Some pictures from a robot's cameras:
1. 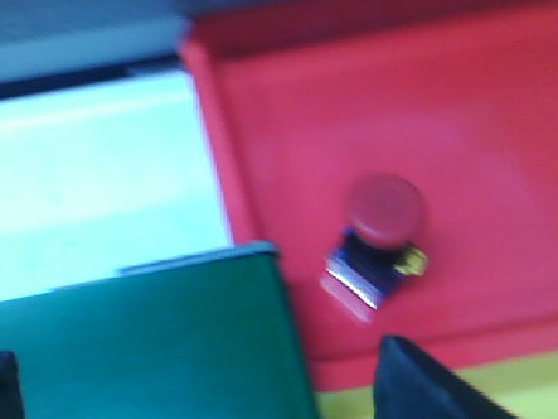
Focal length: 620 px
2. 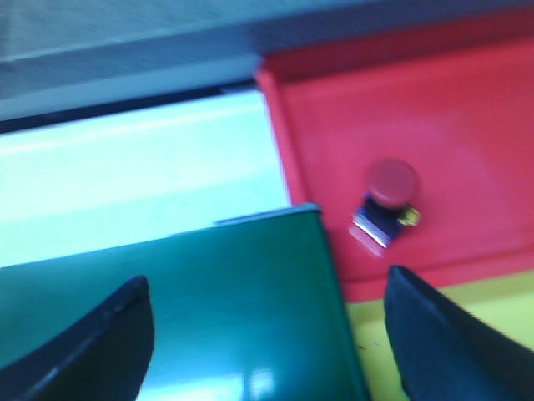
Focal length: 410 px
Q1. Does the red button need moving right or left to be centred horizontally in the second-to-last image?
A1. left

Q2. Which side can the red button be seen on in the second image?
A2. right

